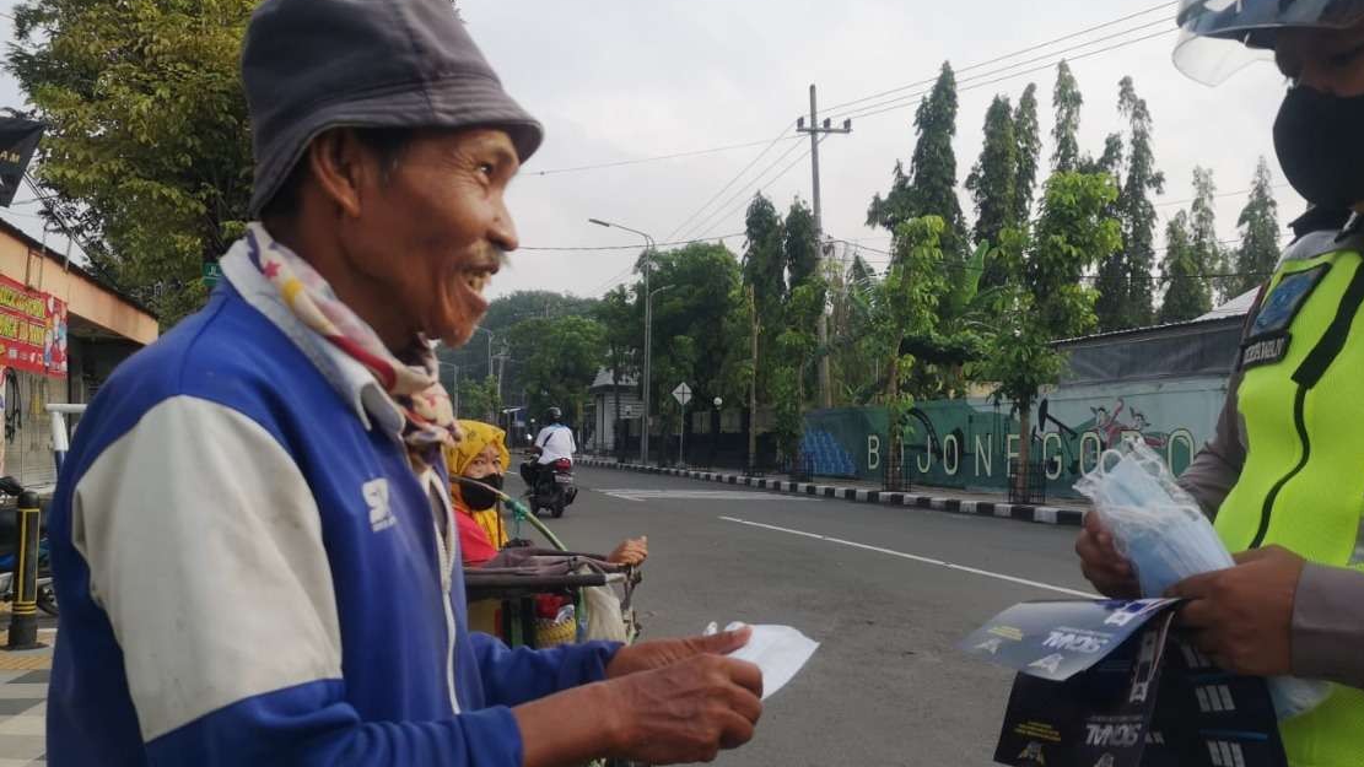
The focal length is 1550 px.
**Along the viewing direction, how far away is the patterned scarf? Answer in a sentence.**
That's 45.8 in.

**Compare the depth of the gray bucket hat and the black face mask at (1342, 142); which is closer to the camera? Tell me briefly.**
Going with the gray bucket hat.

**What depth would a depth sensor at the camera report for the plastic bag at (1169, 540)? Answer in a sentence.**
It's about 51.3 in away.

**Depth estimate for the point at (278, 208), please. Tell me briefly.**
Depth: 48.1 in.

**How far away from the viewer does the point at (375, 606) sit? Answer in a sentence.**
That's 44.5 in.

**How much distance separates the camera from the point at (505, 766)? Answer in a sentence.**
It's roughly 43.7 in from the lens.

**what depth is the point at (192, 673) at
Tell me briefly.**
Around 40.1 in.

